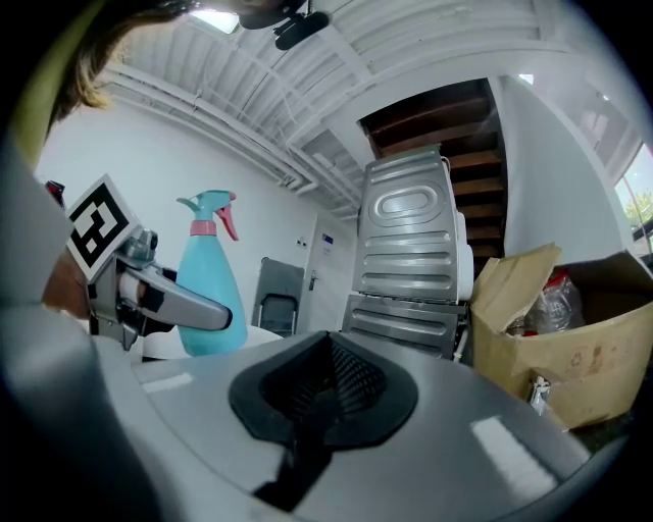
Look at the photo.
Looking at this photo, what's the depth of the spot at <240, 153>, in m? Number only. 1.45
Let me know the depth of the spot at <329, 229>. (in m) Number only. 2.73
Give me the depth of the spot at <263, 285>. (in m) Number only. 1.63
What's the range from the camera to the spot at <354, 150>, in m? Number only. 1.44
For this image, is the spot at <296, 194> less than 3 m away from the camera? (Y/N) Y.
